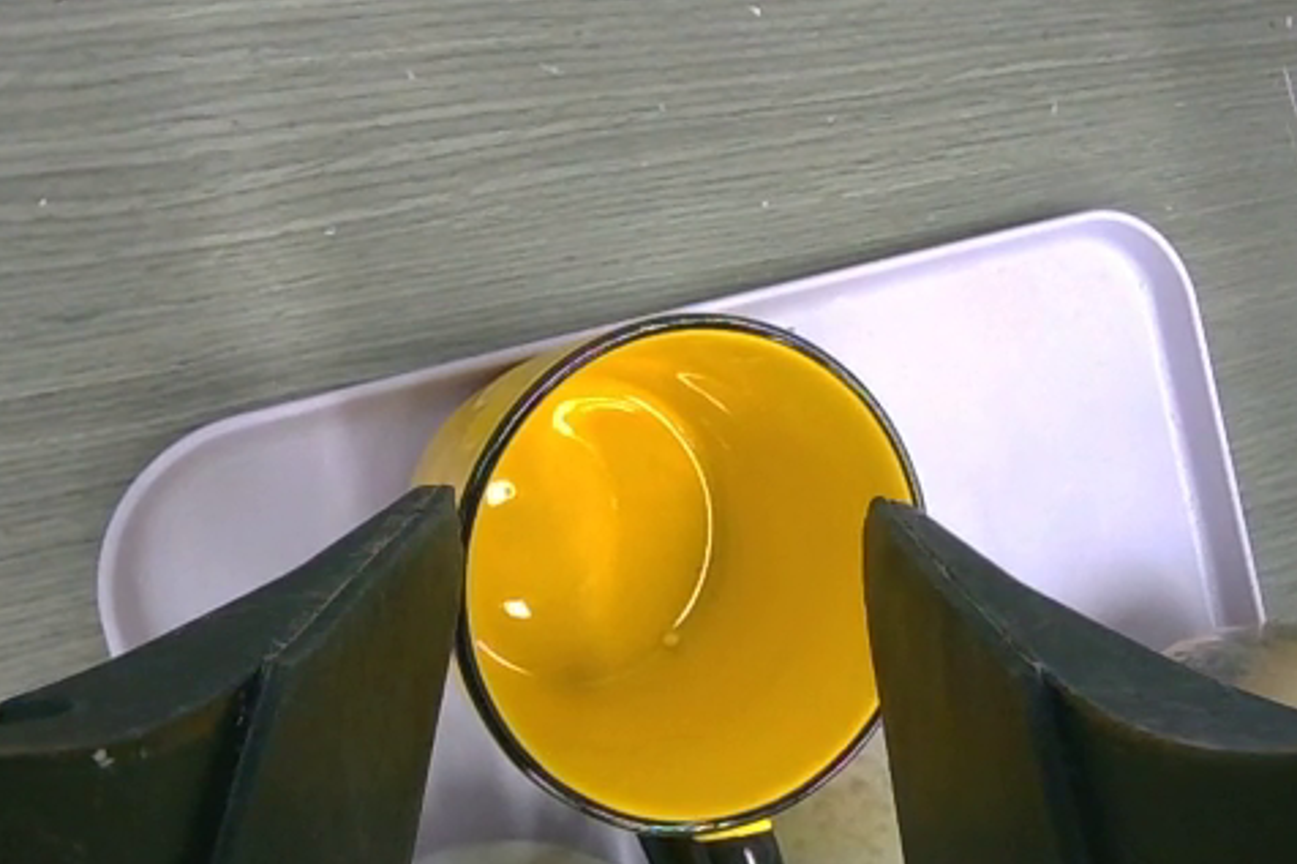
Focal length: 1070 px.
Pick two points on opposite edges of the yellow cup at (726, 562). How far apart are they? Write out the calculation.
Real size ≈ 8.7 cm
Edges: (523, 769), (877, 410)
Apparent size = √((877 - 523)² + (769 - 410)²) = 504 px
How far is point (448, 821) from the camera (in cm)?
24.6
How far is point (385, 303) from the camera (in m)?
0.25
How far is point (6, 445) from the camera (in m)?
0.22
